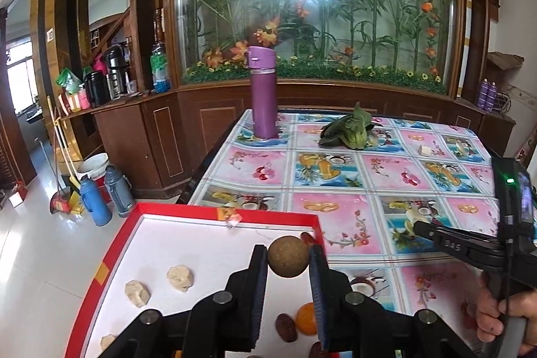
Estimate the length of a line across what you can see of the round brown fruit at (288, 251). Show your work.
Physical span ≈ 2.1 cm
Endpoints: (288, 235), (288, 278)
Span in the image = 278 - 235 = 43 px
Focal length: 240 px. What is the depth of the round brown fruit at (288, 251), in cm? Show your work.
Distance = focal length * physical span / span in the image = 240 * 2.1 / 43 = 11.7 cm
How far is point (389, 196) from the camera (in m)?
0.396
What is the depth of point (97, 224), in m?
1.311
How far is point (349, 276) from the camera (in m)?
0.273
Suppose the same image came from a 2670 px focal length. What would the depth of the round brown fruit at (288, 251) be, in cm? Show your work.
Distance = focal length * physical span / span in the image = 2670 * 2.1 / 43 = 130.4 cm
